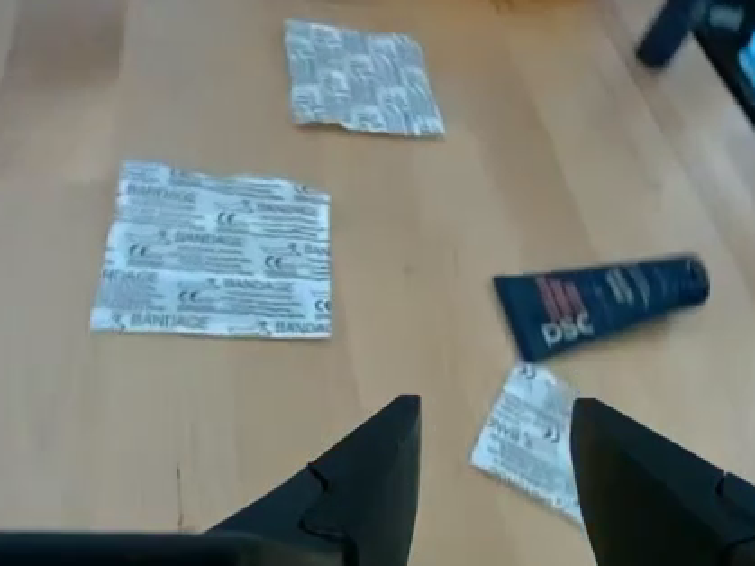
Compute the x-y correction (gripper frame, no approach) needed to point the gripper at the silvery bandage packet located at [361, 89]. 5.6 cm to the left; 6.5 cm up.
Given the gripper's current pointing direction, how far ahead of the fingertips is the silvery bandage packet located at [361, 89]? 25.8 cm.
